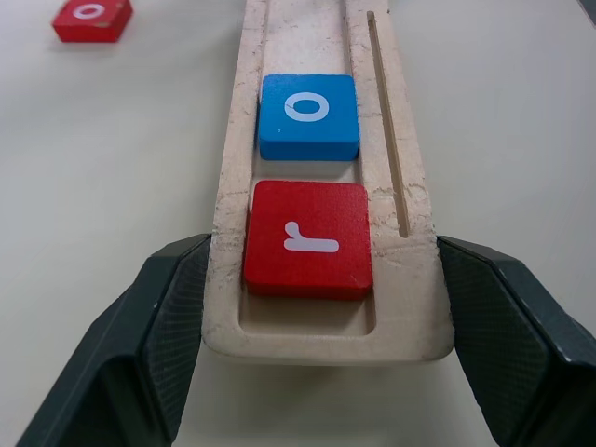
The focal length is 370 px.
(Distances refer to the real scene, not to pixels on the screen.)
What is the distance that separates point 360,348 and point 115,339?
0.172ft

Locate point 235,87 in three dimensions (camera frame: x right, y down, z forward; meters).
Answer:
(-0.022, -0.049, 0.128)

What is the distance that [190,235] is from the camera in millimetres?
115

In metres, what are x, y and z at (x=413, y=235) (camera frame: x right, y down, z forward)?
(0.031, 0.002, 0.096)

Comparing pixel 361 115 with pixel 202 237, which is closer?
pixel 202 237

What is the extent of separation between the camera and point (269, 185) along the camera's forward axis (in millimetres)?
99

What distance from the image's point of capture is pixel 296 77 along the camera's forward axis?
124 millimetres

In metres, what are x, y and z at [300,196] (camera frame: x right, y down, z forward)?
(0.001, -0.008, 0.097)

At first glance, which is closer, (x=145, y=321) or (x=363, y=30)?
(x=145, y=321)

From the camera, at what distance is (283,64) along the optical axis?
5.20 inches

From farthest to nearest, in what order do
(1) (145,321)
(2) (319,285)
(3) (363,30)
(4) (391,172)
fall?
(3) (363,30) > (4) (391,172) > (2) (319,285) > (1) (145,321)

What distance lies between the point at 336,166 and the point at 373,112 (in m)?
0.03

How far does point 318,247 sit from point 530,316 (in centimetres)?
4.6

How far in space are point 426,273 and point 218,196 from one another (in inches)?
2.32

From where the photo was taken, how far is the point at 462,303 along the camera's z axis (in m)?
0.08

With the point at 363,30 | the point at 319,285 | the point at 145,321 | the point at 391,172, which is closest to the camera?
the point at 145,321

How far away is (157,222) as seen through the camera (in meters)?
0.12

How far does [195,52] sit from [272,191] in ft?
0.38

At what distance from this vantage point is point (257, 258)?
86 millimetres

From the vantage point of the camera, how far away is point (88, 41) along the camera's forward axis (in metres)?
0.19

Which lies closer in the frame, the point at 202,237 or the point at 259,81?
the point at 202,237

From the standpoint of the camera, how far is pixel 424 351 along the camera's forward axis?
8.4 centimetres

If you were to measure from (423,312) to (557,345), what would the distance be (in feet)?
0.11
